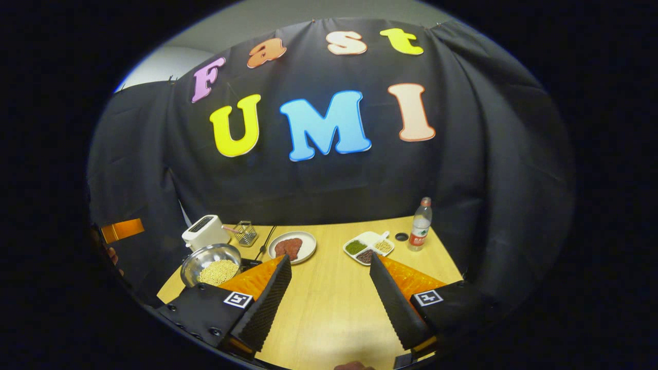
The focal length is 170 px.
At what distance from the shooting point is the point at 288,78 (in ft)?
1.820

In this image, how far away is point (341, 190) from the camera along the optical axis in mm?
732

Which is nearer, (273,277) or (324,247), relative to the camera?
(273,277)

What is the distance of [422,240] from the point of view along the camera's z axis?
46.9 cm

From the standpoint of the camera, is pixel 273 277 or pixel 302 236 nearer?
pixel 273 277

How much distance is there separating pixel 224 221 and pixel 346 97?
1031 mm

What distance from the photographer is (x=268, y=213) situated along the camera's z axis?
806mm

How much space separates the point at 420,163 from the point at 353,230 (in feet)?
1.489

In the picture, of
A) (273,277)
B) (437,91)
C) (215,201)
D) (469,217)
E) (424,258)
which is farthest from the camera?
(215,201)

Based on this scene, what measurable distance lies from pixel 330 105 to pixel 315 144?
7.83 inches

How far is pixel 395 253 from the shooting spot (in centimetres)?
51.4

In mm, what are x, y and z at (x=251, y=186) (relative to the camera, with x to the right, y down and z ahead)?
(-396, -14, 758)

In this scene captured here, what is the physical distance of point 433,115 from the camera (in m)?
0.562

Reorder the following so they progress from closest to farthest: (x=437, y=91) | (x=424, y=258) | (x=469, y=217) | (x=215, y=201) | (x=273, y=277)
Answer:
(x=273, y=277)
(x=424, y=258)
(x=437, y=91)
(x=469, y=217)
(x=215, y=201)

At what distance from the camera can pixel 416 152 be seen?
63.7 cm

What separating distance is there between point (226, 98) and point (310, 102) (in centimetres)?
44.9

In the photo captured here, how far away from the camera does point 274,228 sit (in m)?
0.790

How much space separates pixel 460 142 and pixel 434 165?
192 mm

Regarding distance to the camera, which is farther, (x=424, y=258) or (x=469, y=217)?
(x=469, y=217)

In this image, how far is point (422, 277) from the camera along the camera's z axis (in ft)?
0.291

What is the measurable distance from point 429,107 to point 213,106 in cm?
106.1

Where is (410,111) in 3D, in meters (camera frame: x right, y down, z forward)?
(0.346, -0.377, 0.575)

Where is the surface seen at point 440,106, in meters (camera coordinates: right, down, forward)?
(0.501, -0.427, 0.538)
